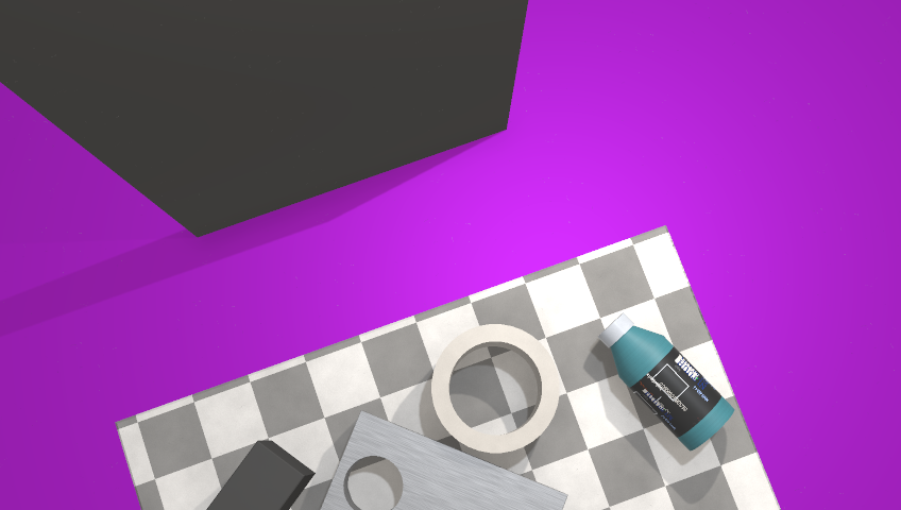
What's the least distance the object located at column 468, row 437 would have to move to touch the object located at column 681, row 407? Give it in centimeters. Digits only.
4.5
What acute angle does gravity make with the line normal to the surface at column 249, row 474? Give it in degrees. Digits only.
0
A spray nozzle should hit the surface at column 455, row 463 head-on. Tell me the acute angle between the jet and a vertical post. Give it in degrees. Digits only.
0
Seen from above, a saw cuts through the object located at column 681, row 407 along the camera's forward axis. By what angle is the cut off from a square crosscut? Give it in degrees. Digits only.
47
